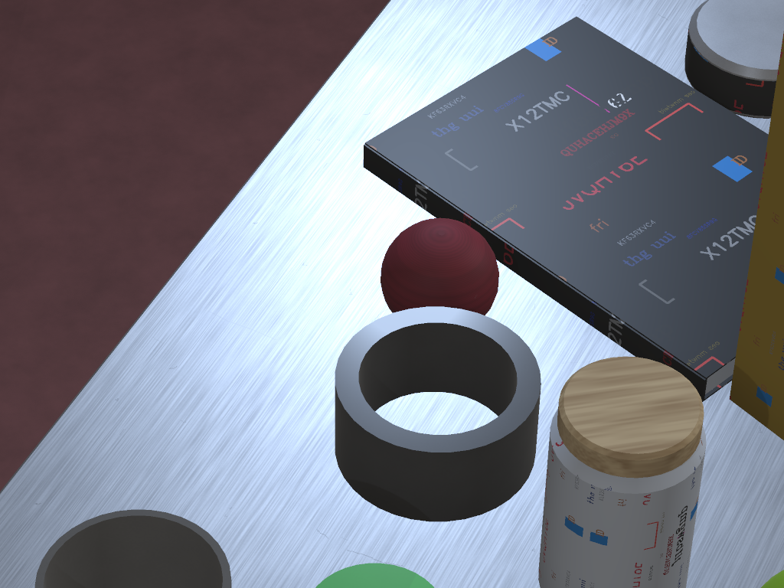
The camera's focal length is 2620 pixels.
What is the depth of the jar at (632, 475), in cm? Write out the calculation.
True size: about 6.8 cm
Edge pixels: (546, 468), (701, 481)
Size in the image = sqrt((701 - 546)^2 + (481 - 468)^2) = 156 px
Depth = focal length * true size / size in the image = 2620 * 6.8 / 156 = 114.2 cm
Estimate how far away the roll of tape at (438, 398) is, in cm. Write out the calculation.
True size: about 10.9 cm
Edge pixels: (438, 307), (438, 521)
Size in the image = 521 - 307 = 214 px
Depth = focal length * true size / size in the image = 2620 * 10.9 / 214 = 133.4 cm
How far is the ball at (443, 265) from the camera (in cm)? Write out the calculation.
True size: about 5.8 cm
Edge pixels: (382, 264), (498, 267)
Size in the image = sqrt((498 - 382)^2 + (267 - 264)^2) = 116 px
Depth = focal length * true size / size in the image = 2620 * 5.8 / 116 = 131.0 cm
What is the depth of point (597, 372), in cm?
115.5
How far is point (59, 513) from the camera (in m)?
1.25
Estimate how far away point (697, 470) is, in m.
1.14
